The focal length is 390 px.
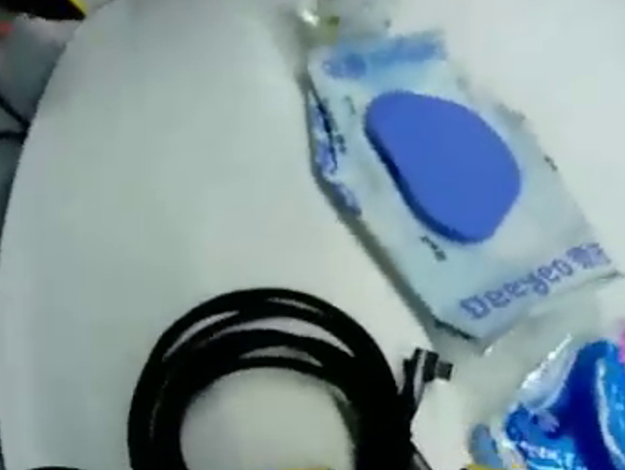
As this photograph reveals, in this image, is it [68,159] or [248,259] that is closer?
[248,259]

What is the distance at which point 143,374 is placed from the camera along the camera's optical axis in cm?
13.8

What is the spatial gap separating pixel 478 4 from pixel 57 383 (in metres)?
0.493

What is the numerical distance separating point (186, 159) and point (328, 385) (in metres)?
0.147

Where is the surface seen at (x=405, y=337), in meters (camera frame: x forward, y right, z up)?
(0.150, 0.038, -0.042)

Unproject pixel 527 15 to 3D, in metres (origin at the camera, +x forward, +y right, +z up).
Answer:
(0.355, 0.234, 0.276)

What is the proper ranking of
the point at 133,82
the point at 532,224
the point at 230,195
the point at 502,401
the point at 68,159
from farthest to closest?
the point at 133,82 → the point at 68,159 → the point at 230,195 → the point at 532,224 → the point at 502,401

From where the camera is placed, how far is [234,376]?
14.4cm

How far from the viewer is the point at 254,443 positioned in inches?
5.10

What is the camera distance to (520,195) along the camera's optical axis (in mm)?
177

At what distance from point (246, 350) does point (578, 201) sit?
0.200 metres

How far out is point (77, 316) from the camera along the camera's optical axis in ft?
0.531

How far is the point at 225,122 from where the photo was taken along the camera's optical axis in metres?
0.228

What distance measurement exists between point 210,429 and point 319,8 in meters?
0.250

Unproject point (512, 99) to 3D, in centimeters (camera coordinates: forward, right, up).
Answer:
(24.6, 14.0, 10.6)

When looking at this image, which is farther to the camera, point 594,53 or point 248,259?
point 594,53

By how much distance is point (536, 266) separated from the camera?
0.485ft

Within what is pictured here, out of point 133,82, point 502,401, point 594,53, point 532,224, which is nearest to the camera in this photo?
point 502,401

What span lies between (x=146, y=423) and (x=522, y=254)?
0.176 m

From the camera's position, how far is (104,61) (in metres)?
0.300

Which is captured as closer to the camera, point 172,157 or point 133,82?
point 172,157

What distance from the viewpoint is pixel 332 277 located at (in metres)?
0.167

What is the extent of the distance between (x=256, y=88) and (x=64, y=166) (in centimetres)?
13.9
